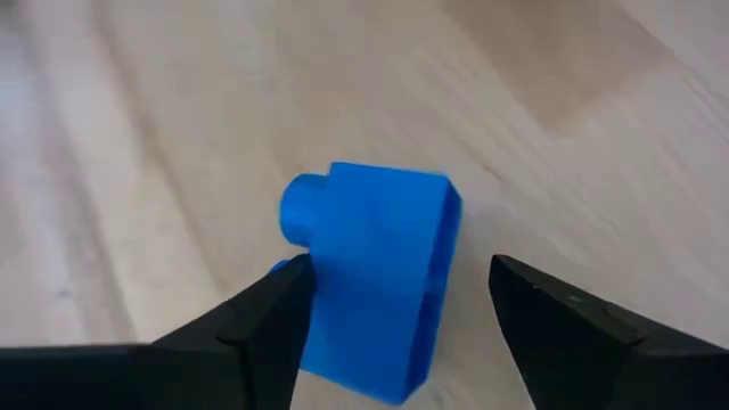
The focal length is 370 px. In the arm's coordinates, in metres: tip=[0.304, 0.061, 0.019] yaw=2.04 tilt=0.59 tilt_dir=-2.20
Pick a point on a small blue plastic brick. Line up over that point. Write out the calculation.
Small blue plastic brick: pixel (376, 273)
Going straight down, the gripper lands at: (402, 269)
Error right in the image ≈ -0.006 m
Error up in the image ≈ -0.001 m
Image right, in the arm's axes = (cos(yaw), sin(yaw)) = (cos(2.04), sin(2.04)) = (-0.452, 0.892)
Image up, in the arm's axes = (-sin(yaw), cos(yaw)) = (-0.892, -0.452)
Move = error right · image right + error up · image up = -0.006 · (-0.452, 0.892) + (-0.001) · (-0.892, -0.452) = (0.004, -0.005) m
Goal = tip + move = (0.304, 0.061) + (0.004, -0.005) = (0.308, 0.056) m
Distance to move = √(0.004² + (-0.005)²) = 0.006 m
Lined up before the move (within 0.02 m)? 0.006 < 0.02, so yes
